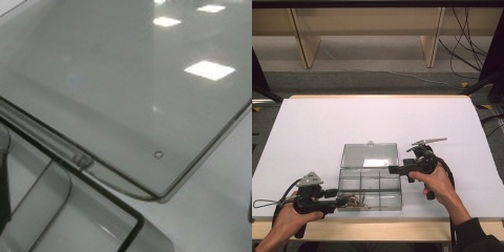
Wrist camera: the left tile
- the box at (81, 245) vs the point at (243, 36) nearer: the box at (81, 245)
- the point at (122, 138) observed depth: 169mm
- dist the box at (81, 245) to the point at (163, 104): 78mm
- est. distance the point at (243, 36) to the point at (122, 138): 77mm
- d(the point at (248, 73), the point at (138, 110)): 54mm
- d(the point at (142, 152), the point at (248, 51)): 69mm
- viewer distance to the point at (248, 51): 166mm
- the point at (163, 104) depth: 170mm
